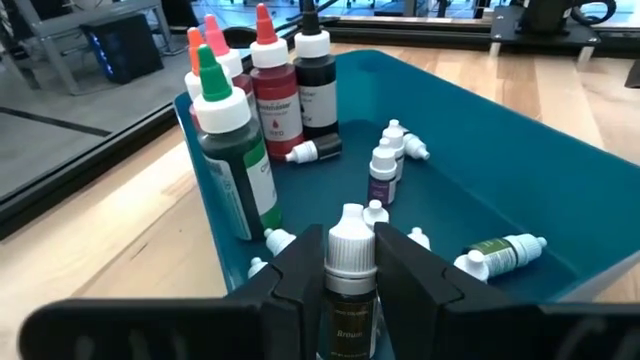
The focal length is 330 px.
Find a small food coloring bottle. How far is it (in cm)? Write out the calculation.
Location: (274, 71)
Edges: (254, 86), (295, 76)
Span in the image = √((295 − 254)² + (86 − 76)²) = 42 px
Real span ≈ 3.2 cm
Depth = focal length × real span / span in the image = 330 × 3.2 / 42 = 25.1 cm
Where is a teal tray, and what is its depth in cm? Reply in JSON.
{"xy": [512, 179], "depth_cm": 20.5}
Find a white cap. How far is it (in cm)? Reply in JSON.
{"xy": [470, 263], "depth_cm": 13.9}
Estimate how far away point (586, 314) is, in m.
0.035
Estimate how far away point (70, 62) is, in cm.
319.7
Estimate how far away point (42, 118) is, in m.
2.415
